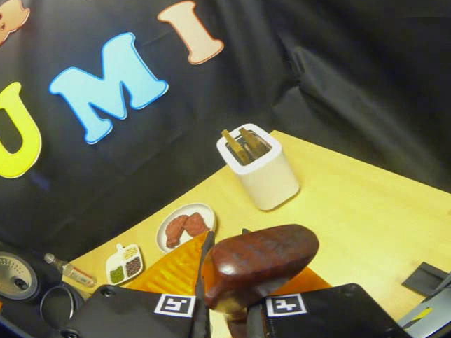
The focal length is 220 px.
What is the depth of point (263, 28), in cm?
81.4
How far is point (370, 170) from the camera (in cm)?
46.6
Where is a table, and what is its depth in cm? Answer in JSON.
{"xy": [375, 213], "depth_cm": 36.7}
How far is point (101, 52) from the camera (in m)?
0.624
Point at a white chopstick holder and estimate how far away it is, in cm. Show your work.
Position in the image: (260, 170)
Opposite edges: (237, 178), (282, 147)
Apparent size = sqrt((282 - 237)^2 + (178 - 147)^2) = 55 px
Actual size ≈ 12.1 cm
Distance = focal length * actual size / apparent size = 220 * 12.1 / 55 = 48.4 cm
